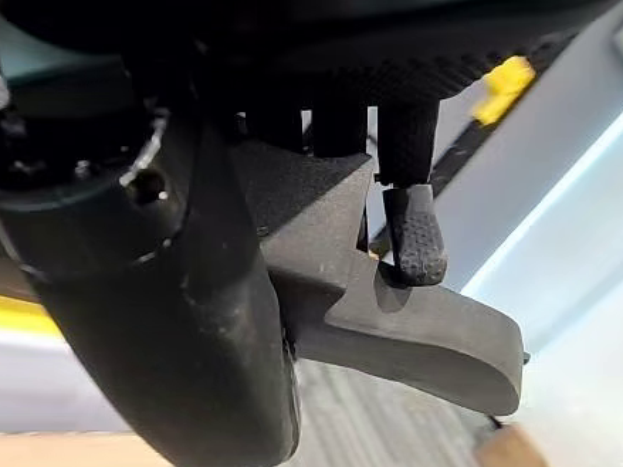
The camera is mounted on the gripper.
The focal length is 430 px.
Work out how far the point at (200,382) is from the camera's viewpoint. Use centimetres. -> 7.2
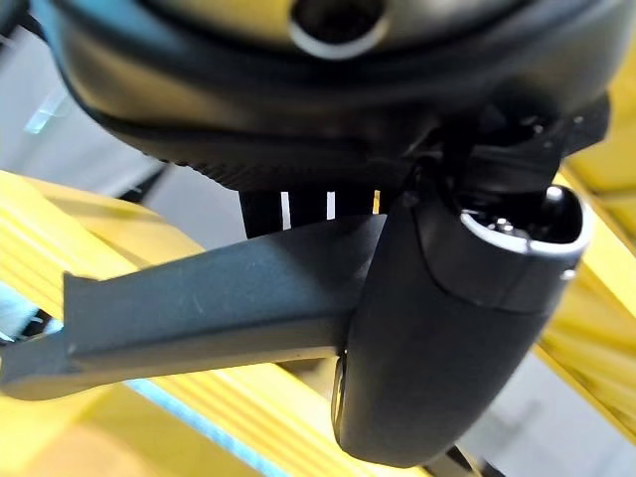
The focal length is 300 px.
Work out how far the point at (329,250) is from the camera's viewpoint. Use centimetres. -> 8.5
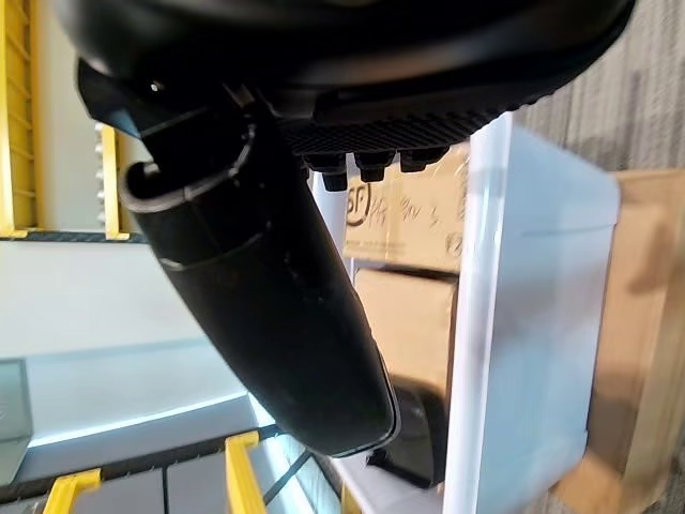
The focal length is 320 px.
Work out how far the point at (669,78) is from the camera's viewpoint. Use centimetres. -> 48.4
